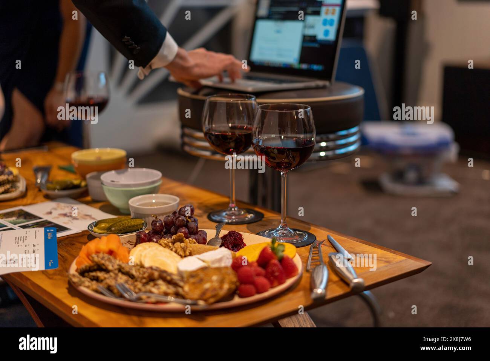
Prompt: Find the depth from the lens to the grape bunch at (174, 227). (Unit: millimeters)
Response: 1389

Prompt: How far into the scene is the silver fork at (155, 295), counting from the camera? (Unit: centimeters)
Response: 117.6

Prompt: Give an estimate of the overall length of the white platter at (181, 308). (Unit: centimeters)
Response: 31.5

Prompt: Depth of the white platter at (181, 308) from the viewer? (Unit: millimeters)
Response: 1169

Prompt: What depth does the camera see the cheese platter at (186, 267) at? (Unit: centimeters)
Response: 121.2

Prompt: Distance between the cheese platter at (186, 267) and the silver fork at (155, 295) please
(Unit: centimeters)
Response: 6.4

